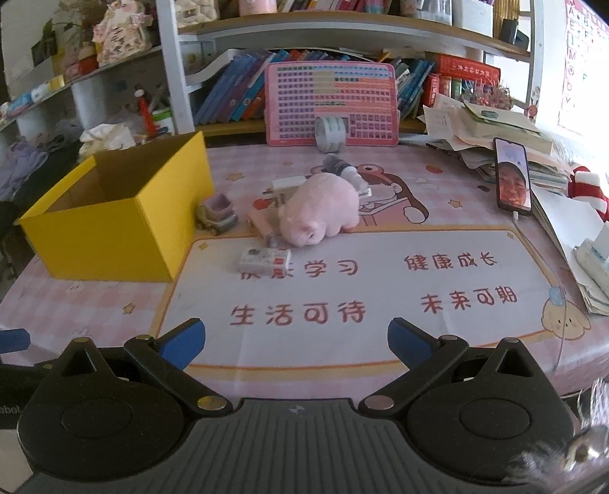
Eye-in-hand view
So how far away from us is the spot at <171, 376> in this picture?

2.6 inches

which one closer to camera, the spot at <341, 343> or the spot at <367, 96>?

The spot at <341, 343>

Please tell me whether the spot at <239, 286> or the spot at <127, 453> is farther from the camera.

The spot at <239, 286>

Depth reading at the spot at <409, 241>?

14.0 inches

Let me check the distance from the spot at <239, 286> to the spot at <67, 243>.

9.5 inches

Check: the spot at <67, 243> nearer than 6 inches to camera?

No

